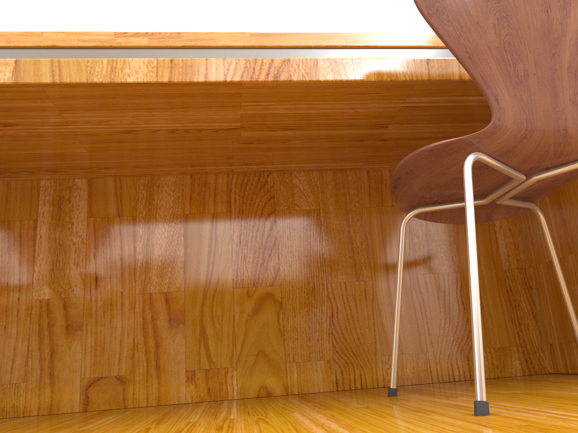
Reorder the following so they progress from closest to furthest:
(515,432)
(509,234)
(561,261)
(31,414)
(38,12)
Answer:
(515,432), (31,414), (561,261), (509,234), (38,12)

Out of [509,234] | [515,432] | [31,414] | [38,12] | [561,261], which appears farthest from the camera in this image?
[38,12]

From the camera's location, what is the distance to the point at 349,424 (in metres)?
0.60

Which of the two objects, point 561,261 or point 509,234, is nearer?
point 561,261

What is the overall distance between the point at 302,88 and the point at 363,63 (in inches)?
4.8

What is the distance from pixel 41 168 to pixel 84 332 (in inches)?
15.8

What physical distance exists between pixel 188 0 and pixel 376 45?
11.7 feet

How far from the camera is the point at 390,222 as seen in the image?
1.32m

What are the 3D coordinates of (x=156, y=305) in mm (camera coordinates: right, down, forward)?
(-317, 214, 1199)

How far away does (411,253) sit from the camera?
1.30m

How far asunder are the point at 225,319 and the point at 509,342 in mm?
714

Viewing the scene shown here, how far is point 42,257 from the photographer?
3.95ft

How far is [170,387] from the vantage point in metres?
1.15

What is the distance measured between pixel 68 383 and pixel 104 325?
0.15m

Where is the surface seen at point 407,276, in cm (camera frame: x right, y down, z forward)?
(30, 15, 128)

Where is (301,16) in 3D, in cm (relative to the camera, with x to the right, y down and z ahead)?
(11, -188, 468)

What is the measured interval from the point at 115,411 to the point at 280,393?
0.36 meters

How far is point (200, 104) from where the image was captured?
950 mm

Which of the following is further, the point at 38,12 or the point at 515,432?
the point at 38,12

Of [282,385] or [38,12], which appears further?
[38,12]

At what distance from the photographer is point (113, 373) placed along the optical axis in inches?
45.2

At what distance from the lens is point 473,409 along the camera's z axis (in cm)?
65

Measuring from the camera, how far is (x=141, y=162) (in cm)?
119
